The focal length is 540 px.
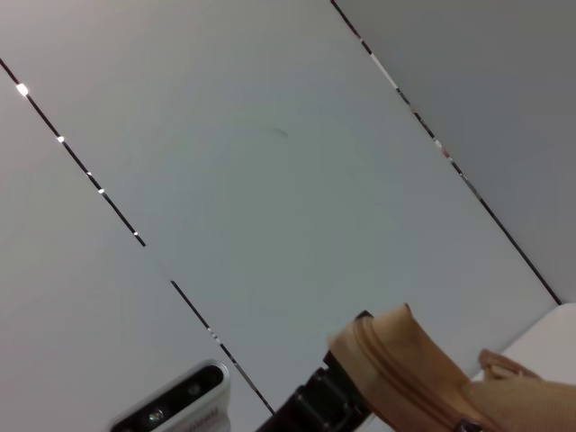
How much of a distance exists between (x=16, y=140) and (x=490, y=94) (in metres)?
0.586

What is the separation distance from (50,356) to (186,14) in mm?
475

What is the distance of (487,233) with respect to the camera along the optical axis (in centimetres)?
77.0

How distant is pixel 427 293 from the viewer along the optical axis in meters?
0.760

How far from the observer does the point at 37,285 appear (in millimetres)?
695

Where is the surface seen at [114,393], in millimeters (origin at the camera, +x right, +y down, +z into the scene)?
(-229, 225, 702)

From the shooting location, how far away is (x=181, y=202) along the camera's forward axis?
0.724 meters

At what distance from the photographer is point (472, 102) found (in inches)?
26.39

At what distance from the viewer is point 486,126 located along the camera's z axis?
67.7 centimetres

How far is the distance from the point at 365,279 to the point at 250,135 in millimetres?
253

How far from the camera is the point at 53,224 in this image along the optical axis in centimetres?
70.1

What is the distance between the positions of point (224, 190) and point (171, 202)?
0.234 feet

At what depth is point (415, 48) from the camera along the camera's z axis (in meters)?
0.693

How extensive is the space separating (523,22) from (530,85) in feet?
0.237

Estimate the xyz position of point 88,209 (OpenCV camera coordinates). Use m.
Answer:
(-0.265, -0.011, 0.708)

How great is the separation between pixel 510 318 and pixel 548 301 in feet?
0.209

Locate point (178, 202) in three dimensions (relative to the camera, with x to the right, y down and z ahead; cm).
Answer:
(-15.3, -2.1, 72.4)

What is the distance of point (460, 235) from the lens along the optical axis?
30.18 inches
